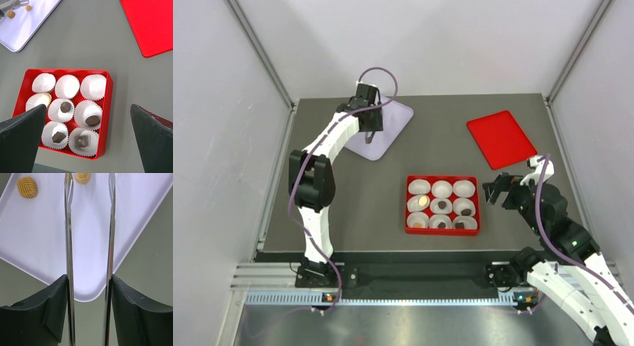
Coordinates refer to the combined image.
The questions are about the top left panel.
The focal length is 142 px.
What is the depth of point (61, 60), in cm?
45.7
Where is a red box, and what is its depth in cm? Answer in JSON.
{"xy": [108, 108], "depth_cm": 34.7}
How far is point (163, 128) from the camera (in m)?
0.084
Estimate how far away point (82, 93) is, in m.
0.372
